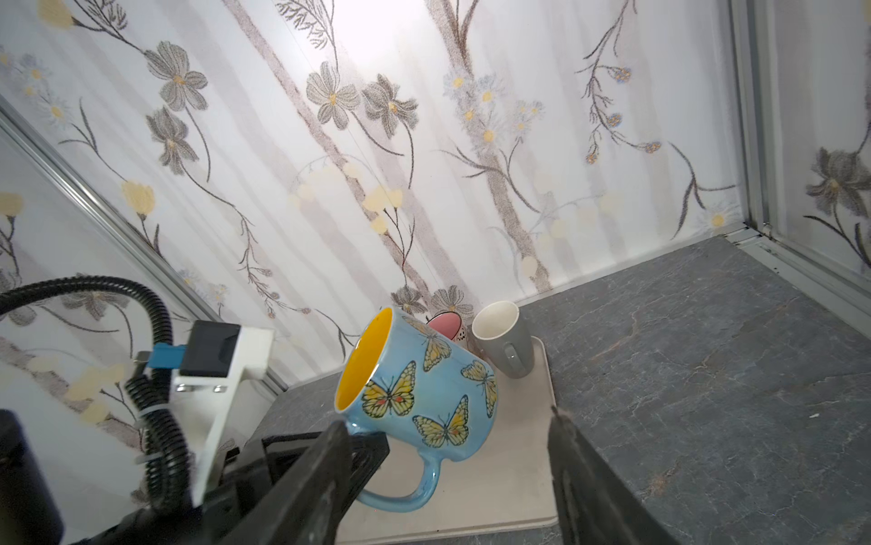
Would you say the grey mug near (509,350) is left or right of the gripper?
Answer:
For the grey mug near (509,350), it's right.
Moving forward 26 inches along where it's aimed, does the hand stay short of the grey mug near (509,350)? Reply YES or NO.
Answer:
NO
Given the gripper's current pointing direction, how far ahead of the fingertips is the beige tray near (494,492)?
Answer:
About 6.3 inches.
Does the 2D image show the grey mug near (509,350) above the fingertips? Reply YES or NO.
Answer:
YES.
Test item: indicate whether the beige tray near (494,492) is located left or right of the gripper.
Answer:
I'd say right.
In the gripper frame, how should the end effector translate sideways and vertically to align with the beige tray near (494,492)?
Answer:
Move 2.4 inches to the right and 13.0 inches down.
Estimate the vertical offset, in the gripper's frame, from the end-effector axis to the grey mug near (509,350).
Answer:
For the arm to point straight at the grey mug near (509,350), its up/down shift in the gripper's frame is 8.4 inches down.
